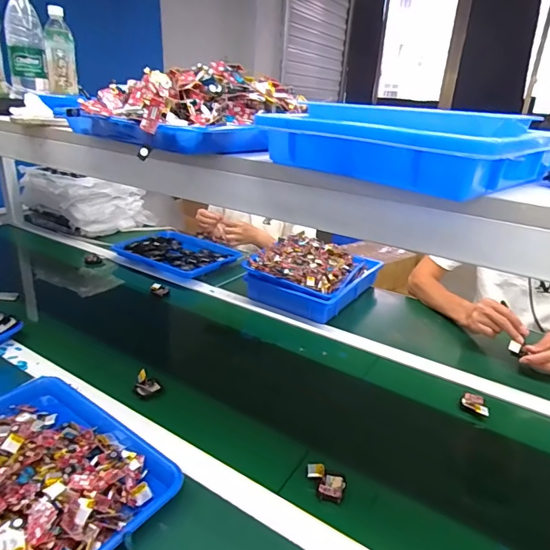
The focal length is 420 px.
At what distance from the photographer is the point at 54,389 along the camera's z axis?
0.67m

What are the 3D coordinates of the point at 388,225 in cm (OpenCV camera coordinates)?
(9.7, -4.2, 35.6)

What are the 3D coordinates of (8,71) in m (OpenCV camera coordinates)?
(-0.483, -0.368, 0.757)

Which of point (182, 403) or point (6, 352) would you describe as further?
point (6, 352)

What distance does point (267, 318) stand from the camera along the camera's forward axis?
3.358 feet

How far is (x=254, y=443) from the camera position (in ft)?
2.42

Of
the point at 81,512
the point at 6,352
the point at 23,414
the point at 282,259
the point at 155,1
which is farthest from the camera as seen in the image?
the point at 155,1

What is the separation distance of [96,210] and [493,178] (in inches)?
51.26

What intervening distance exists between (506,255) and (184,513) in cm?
44.9

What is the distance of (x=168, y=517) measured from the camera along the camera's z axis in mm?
493

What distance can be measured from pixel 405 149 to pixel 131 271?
1029mm

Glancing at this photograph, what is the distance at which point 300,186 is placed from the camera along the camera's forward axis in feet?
1.30

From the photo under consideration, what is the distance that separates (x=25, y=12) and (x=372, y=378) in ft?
3.04

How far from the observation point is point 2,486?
1.538ft

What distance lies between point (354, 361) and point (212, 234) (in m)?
0.71

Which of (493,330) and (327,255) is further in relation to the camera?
(327,255)

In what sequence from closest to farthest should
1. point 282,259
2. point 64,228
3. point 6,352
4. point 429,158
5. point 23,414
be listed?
point 429,158
point 23,414
point 6,352
point 282,259
point 64,228

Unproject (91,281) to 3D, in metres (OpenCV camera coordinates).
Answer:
(-0.608, 0.021, 1.396)

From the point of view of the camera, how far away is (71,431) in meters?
0.60

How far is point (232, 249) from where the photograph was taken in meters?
1.30

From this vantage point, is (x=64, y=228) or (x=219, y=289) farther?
(x=64, y=228)

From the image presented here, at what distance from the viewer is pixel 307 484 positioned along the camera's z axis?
0.56 meters

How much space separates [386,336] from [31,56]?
0.94 m
